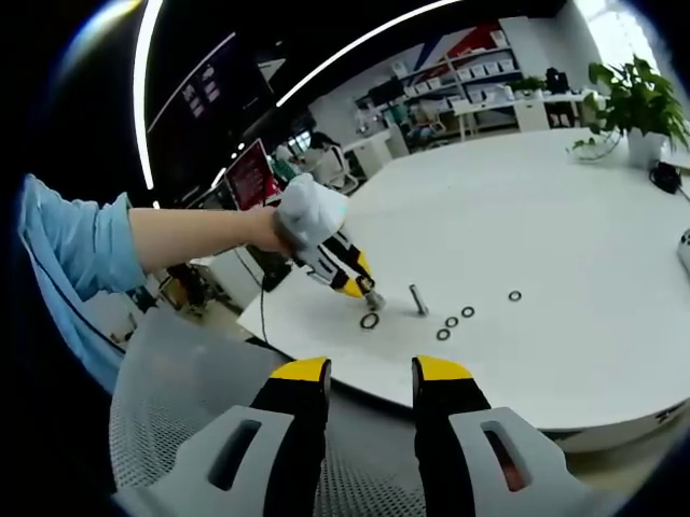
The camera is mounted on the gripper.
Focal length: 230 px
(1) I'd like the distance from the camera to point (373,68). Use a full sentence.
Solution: In camera coordinates, point (373,68) has a depth of 123.2 inches.
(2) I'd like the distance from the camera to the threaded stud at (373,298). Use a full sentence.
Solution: In camera coordinates, the threaded stud at (373,298) has a depth of 15.2 inches.
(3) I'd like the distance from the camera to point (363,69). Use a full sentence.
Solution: In camera coordinates, point (363,69) has a depth of 125.2 inches.
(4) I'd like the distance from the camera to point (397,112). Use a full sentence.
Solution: In camera coordinates, point (397,112) has a depth of 141.3 inches.
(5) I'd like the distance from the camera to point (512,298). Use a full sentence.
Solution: In camera coordinates, point (512,298) has a depth of 10.7 inches.
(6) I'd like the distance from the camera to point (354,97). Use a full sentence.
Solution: In camera coordinates, point (354,97) has a depth of 141.5 inches.
